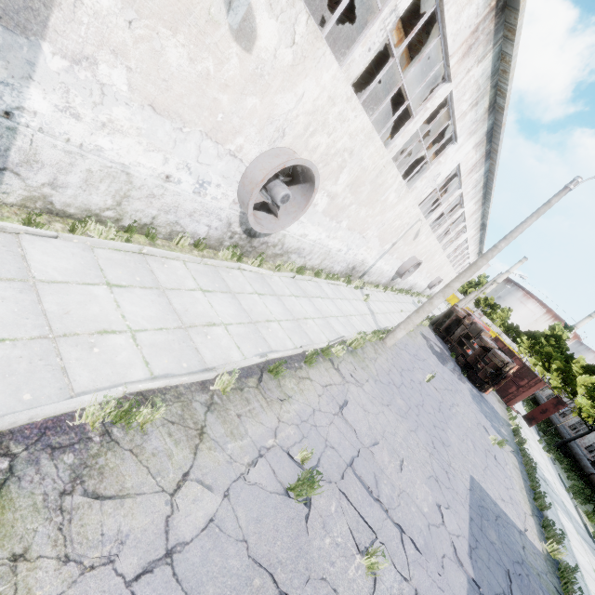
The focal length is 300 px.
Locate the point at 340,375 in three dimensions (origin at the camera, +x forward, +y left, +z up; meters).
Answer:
(8.28, -1.20, -2.16)

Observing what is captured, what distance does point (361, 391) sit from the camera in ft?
27.5

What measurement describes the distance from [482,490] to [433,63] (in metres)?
14.5

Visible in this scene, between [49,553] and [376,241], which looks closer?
[49,553]

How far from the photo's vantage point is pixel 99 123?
15.4 feet

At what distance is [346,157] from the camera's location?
9000 mm

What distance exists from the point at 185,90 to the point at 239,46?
1186mm

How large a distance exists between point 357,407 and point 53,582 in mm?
6170

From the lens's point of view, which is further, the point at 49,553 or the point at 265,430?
the point at 265,430

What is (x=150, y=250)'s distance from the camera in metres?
6.32

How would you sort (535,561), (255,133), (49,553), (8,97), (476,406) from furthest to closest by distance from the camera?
1. (476,406)
2. (535,561)
3. (255,133)
4. (8,97)
5. (49,553)

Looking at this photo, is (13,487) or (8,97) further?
(8,97)

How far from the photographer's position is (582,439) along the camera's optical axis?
2938 cm

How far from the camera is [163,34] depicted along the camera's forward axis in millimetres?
4352

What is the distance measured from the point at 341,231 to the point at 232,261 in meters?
5.48

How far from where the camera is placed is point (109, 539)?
2.76 m

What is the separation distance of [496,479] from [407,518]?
23.5ft

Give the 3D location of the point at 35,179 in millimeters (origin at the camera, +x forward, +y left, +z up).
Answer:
(4754, 4182, 1879)

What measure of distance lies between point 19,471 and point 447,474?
9.33 meters

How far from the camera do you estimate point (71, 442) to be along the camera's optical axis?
3129 millimetres

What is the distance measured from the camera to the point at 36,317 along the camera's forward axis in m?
3.82

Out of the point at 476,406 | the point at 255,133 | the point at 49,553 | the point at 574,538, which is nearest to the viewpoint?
the point at 49,553

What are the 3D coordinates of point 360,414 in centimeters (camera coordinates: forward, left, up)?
(738, -156, -289)
